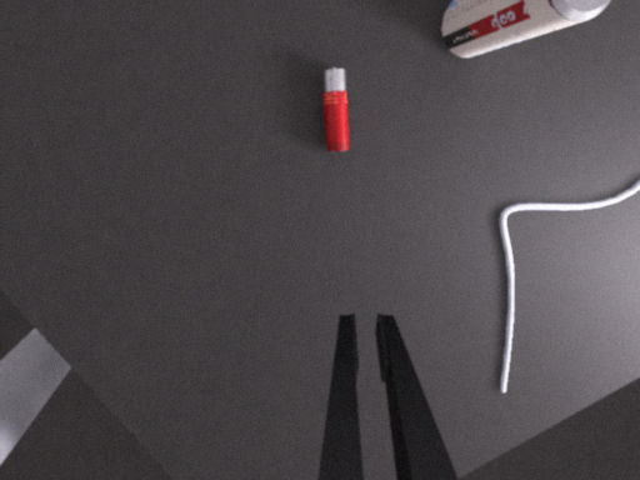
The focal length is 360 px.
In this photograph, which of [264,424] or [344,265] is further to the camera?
[264,424]

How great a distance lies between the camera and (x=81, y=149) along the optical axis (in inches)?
12.26

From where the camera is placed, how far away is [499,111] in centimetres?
37.6

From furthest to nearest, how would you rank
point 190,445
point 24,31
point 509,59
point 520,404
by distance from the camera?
point 520,404 → point 190,445 → point 509,59 → point 24,31

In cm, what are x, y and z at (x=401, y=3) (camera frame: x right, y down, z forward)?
(7.4, -21.5, 32.7)

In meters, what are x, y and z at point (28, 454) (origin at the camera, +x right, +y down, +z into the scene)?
(-1.081, 0.794, 1.337)

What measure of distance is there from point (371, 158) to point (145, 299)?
0.876 ft

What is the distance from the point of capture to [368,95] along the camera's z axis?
0.34 meters

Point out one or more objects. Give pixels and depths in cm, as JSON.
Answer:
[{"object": "can", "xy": [509, 21], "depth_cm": 26.1}, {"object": "battery", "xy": [335, 109], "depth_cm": 32.3}]

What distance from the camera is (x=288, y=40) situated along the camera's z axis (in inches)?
12.52

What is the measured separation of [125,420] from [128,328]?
0.11 metres

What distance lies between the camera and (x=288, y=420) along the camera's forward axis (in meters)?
0.44

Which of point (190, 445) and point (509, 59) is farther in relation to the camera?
point (190, 445)

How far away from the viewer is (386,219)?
0.39 metres

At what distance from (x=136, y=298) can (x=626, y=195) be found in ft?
1.85

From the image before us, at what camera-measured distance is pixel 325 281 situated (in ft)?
1.29

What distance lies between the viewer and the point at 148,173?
32.7cm

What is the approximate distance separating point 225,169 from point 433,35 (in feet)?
0.76
